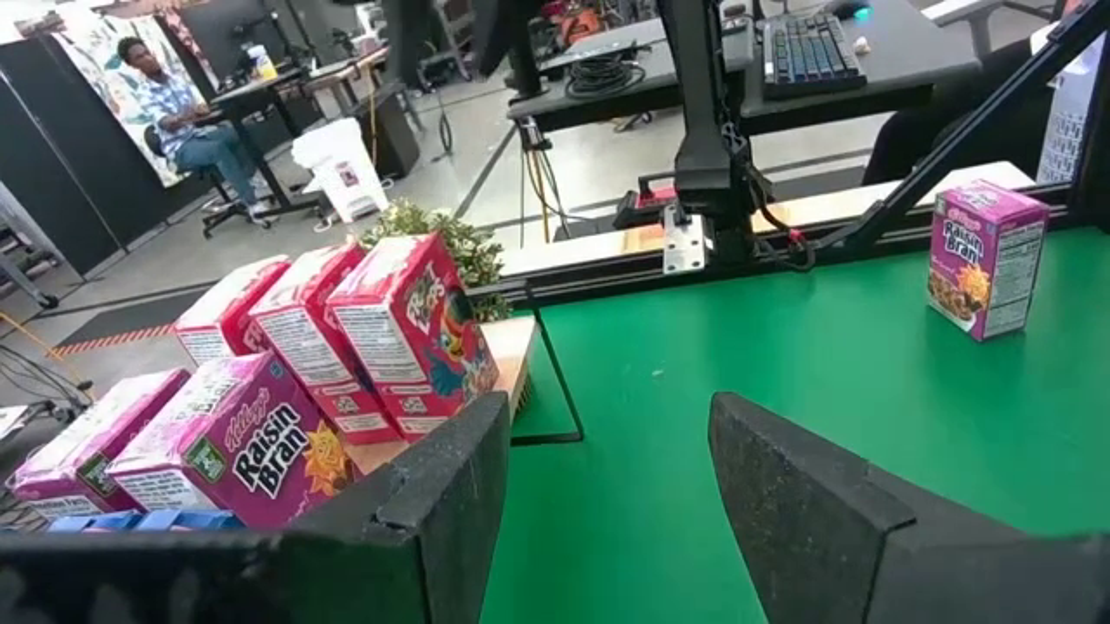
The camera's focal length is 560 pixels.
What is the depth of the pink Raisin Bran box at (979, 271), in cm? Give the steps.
True size: about 12.7 cm
Edge pixels: (967, 332), (997, 186)
Size in the image = sqrt((997 - 967)^2 + (332 - 186)^2) = 149 px
Depth = focal length * true size / size in the image = 560 * 12.7 / 149 = 47.7 cm
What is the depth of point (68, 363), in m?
3.148
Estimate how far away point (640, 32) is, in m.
1.241
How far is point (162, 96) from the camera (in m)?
4.462
